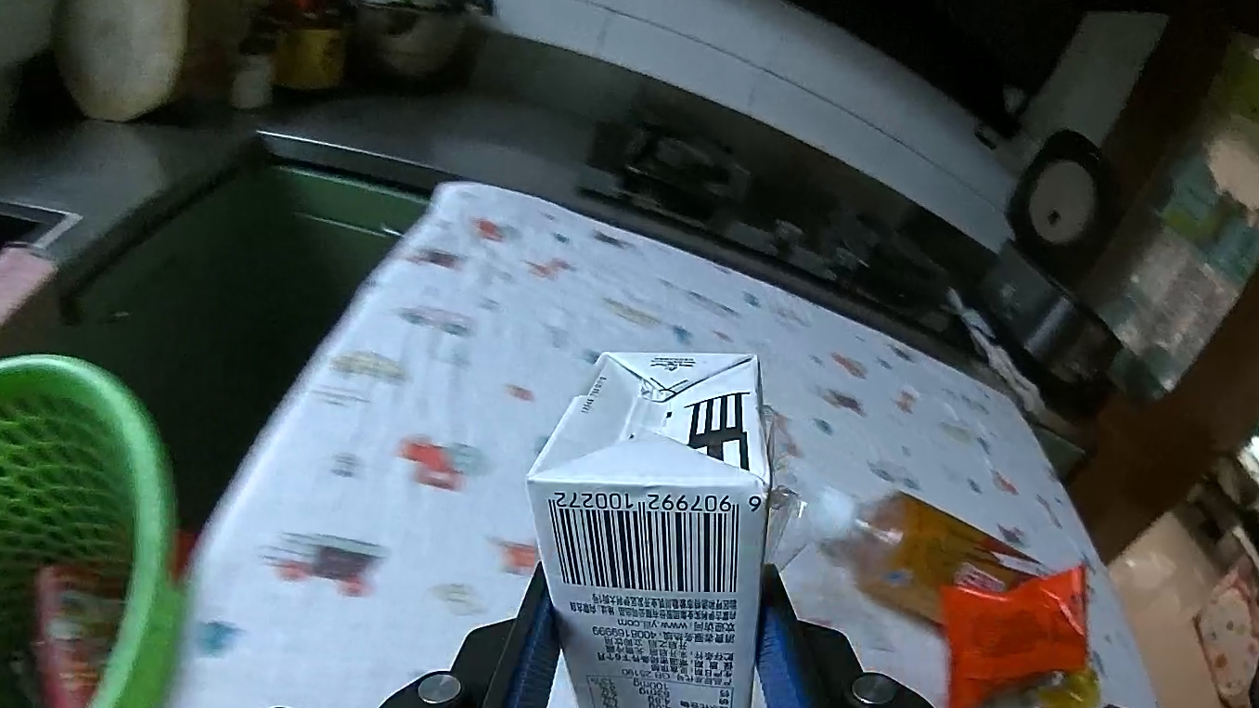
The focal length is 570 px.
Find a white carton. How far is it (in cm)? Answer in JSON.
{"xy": [650, 477], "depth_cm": 9.2}
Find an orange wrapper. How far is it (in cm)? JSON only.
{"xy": [1011, 637], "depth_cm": 26.7}
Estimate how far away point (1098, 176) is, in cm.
88.6
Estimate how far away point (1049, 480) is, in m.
0.606
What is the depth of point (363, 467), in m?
0.269
